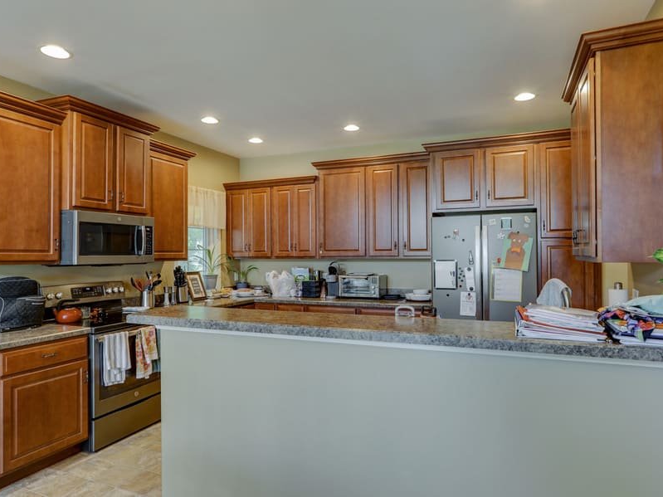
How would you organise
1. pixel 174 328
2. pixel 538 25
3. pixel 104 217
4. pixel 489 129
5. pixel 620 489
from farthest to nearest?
pixel 489 129 → pixel 104 217 → pixel 538 25 → pixel 174 328 → pixel 620 489

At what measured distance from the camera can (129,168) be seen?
3.54 m

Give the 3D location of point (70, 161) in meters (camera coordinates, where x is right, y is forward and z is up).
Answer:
(-1.92, 3.07, 0.64)

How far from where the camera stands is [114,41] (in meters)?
2.52

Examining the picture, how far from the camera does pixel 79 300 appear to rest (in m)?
3.41

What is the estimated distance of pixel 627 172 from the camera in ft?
6.64

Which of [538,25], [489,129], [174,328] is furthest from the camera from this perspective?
[489,129]

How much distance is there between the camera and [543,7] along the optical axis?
2244 millimetres

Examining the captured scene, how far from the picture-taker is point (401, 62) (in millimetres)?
2861

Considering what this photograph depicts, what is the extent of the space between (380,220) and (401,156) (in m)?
0.71

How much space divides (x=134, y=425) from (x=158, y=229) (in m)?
1.71

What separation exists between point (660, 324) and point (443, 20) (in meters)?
1.88

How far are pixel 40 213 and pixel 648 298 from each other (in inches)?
134

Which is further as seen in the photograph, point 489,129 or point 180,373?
point 489,129

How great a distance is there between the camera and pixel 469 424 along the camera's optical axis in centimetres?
142

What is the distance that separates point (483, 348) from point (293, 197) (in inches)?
155

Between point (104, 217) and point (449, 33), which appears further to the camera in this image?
point (104, 217)

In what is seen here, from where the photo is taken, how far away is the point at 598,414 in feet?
4.26

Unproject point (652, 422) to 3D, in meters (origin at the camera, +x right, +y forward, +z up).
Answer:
(0.93, 1.25, -0.50)

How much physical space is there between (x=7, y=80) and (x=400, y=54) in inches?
110

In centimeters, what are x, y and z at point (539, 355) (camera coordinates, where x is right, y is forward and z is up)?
(65, 134, -33)

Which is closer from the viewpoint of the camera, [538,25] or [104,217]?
[538,25]

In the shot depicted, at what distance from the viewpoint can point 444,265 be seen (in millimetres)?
4045
